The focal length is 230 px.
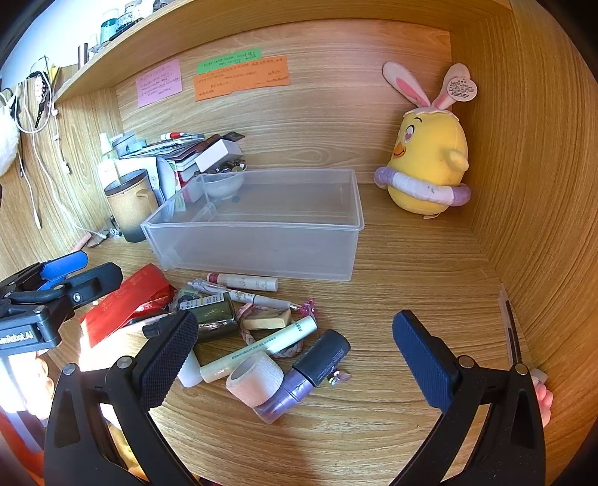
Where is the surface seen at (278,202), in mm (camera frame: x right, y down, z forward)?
(-27, -76, 370)

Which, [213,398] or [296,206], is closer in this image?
[213,398]

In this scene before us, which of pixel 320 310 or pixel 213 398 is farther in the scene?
pixel 320 310

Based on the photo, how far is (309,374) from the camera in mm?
148

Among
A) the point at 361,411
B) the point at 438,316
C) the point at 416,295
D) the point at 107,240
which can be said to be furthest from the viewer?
the point at 107,240

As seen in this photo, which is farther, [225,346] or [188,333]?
[225,346]

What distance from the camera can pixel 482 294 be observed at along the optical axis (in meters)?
0.20

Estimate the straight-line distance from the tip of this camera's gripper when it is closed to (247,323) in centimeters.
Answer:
8.5

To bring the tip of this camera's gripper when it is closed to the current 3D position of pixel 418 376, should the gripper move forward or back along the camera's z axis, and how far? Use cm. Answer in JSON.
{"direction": "back", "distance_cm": 5.7}

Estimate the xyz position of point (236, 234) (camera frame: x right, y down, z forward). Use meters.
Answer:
(-0.059, -0.015, 0.228)

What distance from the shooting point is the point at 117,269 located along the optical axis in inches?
4.63

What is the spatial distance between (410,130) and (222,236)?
29.7cm

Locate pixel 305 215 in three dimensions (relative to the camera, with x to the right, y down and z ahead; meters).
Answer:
(0.018, -0.052, 0.362)

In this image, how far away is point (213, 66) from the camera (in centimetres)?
34.2

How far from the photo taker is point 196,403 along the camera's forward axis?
148 mm

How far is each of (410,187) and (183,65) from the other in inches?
20.14

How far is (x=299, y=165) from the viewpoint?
0.46 m

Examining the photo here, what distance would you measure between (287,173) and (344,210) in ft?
0.35

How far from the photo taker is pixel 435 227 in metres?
0.32

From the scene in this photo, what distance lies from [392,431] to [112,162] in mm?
560

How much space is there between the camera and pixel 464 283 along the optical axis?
0.22 metres

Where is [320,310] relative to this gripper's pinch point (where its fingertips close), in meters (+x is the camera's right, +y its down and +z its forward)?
(0.025, 0.024, 0.093)

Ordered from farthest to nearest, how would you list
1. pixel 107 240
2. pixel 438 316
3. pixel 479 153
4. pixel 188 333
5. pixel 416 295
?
pixel 107 240, pixel 479 153, pixel 416 295, pixel 438 316, pixel 188 333

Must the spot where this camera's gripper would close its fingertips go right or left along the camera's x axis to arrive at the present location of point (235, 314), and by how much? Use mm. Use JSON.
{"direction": "left", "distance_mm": 53}

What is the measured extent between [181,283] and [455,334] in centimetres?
31.6

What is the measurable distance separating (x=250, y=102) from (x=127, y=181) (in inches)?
10.91

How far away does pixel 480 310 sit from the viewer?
187mm
